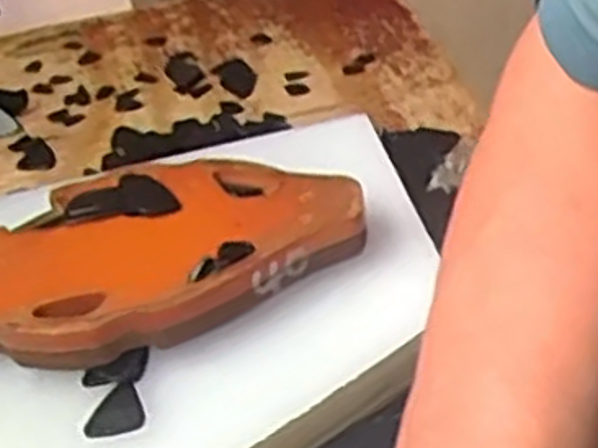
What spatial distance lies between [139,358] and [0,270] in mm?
79

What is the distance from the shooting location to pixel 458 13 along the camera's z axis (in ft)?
5.735

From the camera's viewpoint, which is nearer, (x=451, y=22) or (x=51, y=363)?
(x=51, y=363)

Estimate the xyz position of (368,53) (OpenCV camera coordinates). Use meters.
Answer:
(0.046, -0.112, 0.659)

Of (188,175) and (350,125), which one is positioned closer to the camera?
(188,175)

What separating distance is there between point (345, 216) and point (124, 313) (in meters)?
0.102

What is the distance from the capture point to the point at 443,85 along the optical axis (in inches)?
24.64

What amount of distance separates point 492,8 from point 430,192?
4.351 feet

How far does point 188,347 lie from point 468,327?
0.538 feet

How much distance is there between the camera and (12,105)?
0.654m

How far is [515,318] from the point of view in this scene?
282 mm

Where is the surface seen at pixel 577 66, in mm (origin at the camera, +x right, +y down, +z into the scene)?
(93, -53, 328)

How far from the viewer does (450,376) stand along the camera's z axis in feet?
0.918

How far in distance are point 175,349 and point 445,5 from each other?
1.420 meters

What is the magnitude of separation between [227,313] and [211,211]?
5.6cm

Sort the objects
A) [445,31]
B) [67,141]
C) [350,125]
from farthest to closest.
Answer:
1. [445,31]
2. [67,141]
3. [350,125]

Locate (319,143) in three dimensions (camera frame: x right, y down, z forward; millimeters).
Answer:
(11, -43, 537)

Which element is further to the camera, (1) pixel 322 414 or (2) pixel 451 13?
(2) pixel 451 13

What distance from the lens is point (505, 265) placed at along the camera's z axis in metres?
0.297

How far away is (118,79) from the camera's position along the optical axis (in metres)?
0.675

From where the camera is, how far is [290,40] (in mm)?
686

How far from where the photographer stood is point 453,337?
0.290 m

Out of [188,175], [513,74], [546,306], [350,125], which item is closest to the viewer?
[546,306]
